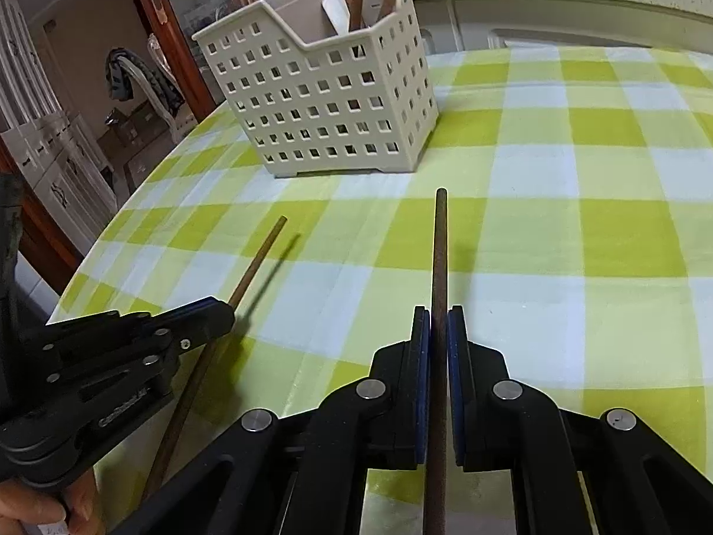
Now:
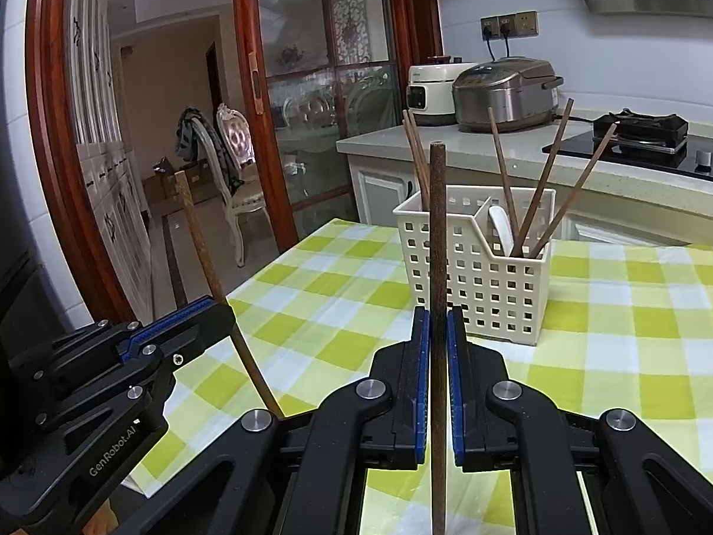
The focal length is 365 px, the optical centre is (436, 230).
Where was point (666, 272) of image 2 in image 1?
[619, 71]
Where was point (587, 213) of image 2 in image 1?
[512, 25]
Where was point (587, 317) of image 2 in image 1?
[498, 125]
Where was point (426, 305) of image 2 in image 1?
[266, 146]
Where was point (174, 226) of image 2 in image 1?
[138, 170]
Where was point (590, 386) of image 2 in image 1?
[495, 220]
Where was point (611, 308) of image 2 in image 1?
[537, 113]
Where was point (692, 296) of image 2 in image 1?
[658, 96]
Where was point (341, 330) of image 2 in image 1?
[198, 206]
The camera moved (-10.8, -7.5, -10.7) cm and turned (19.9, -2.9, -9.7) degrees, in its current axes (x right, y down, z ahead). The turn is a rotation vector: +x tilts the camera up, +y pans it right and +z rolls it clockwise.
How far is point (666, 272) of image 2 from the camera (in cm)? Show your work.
In image 1: (619, 71)
Lens distortion: too large to triangulate
Depth by eye ≈ 44.5 cm
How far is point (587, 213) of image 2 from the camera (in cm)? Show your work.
In image 1: (512, 25)
Lens distortion: too large to triangulate
Depth by eye ≈ 67.1 cm
